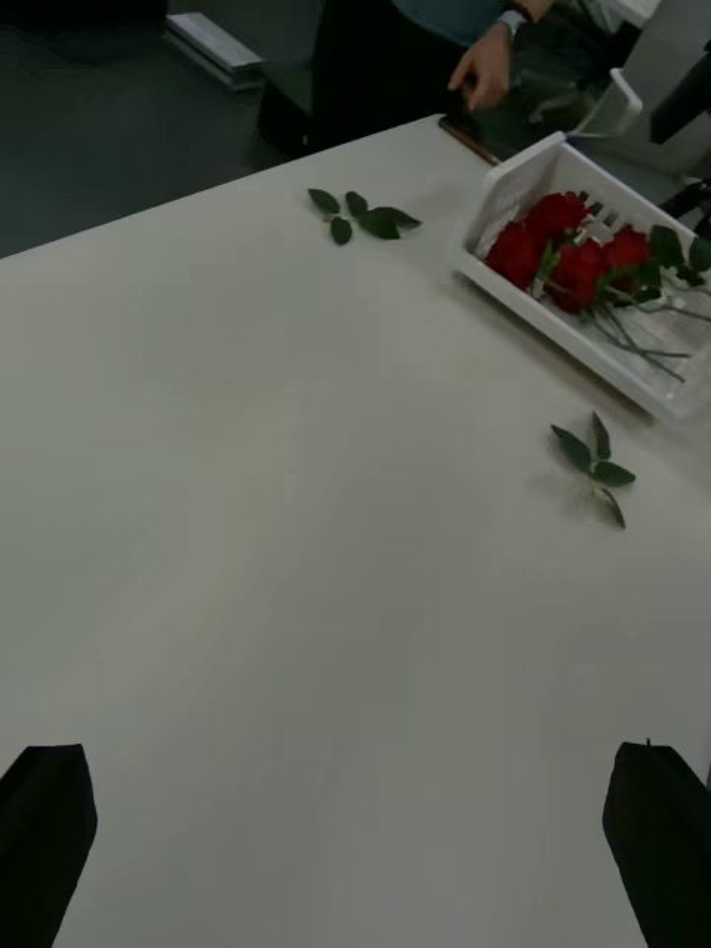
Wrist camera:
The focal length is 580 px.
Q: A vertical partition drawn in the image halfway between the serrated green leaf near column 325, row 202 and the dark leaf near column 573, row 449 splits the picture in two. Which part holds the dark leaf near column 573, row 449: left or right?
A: right
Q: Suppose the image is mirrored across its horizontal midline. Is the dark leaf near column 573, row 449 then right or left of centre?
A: right
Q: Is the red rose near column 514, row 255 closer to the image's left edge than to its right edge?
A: no
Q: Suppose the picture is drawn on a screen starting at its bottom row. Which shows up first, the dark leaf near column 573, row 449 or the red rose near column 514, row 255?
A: the dark leaf
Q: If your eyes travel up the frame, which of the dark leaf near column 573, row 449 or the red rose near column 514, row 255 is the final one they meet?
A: the red rose
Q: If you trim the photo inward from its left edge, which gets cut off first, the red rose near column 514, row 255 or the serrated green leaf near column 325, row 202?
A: the serrated green leaf
